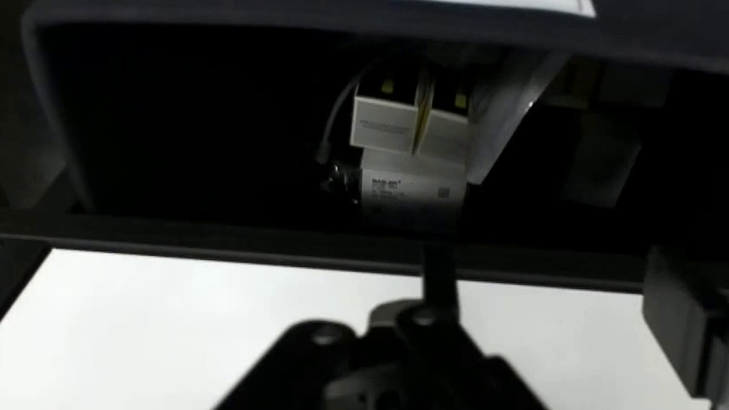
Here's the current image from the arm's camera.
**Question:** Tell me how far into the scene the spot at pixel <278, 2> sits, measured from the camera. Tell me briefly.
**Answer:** The camera is 24 cm from the spot at pixel <278, 2>.

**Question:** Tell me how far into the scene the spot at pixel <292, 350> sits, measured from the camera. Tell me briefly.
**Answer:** The camera is 11 cm from the spot at pixel <292, 350>.

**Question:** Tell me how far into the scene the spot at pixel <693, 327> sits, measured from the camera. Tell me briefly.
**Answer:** The camera is 13 cm from the spot at pixel <693, 327>.

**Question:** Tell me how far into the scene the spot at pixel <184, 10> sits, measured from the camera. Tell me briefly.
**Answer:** The camera is 24 cm from the spot at pixel <184, 10>.

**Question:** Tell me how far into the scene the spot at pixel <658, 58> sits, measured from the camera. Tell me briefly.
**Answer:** The camera is 21 cm from the spot at pixel <658, 58>.

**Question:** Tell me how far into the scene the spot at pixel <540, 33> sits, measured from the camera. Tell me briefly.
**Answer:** The camera is 22 cm from the spot at pixel <540, 33>.

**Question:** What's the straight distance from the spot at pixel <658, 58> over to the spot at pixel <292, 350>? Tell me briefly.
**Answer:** The distance is about 17 cm.

